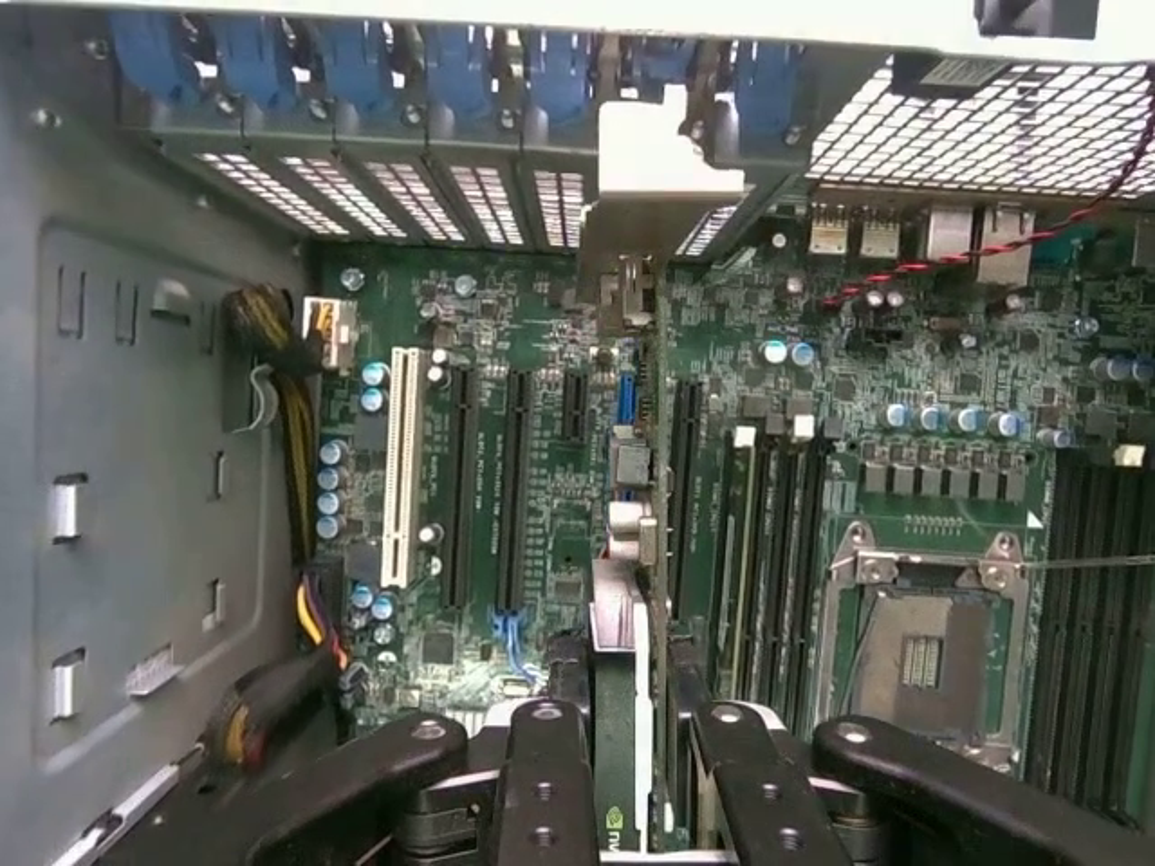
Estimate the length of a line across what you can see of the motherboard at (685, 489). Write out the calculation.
Actual span ≈ 27.5 cm
Endpoints: (320, 463), (1069, 517)
Apparent span = sqrt((1069 - 320)^2 + (517 - 463)^2) = 751 px
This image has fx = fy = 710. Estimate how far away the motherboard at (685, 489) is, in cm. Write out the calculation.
Depth = focal length * actual span / apparent span = 710 * 27.5 / 751 = 26.0 cm
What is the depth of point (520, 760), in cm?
9.0
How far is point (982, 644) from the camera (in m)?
0.263
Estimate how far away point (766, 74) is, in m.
0.136
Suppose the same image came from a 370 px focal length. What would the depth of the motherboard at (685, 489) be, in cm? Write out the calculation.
Depth = focal length * actual span / apparent span = 370 * 27.5 / 751 = 13.5 cm
